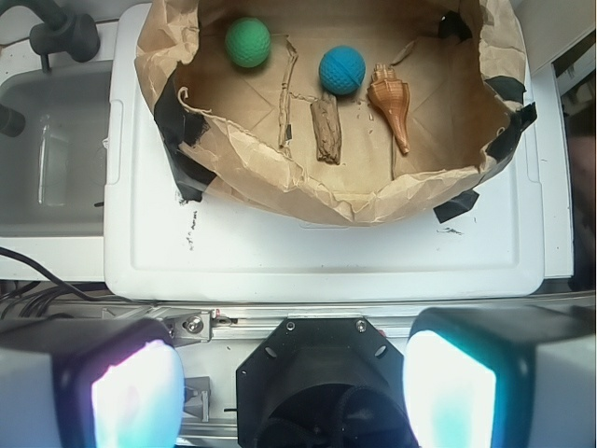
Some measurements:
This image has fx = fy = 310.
At which pixel can you see an orange conch shell, and how far away, in inches?
=> x=390, y=101, 10.5 inches
Give the pixel coordinates of the paper nest.
=> x=308, y=187
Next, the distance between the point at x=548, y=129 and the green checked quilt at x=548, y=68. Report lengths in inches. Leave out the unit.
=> not visible
From this vantage point, how far off is the point at x=324, y=228? Report lengths in inches. Leave out the unit.
=> 10.9
Give a pixel on the green ball, and its distance along the optical axis in inches.
=> x=248, y=43, 10.2 inches
